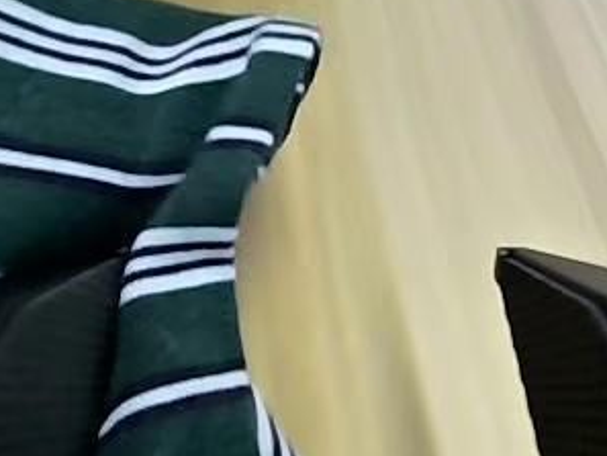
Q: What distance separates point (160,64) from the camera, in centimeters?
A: About 11.8 cm
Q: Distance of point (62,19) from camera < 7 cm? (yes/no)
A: No
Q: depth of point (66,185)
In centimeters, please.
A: About 9.5 cm
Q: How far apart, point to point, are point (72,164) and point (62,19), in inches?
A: About 1.3 in
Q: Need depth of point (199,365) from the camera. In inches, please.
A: About 3.6 in
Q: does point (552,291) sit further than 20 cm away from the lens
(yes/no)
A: No
